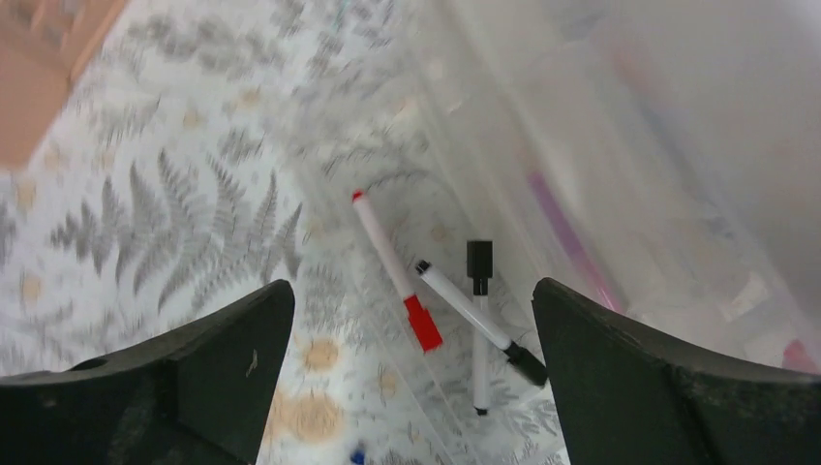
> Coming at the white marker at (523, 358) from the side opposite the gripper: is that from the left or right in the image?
right
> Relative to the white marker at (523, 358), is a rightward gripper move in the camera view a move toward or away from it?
toward
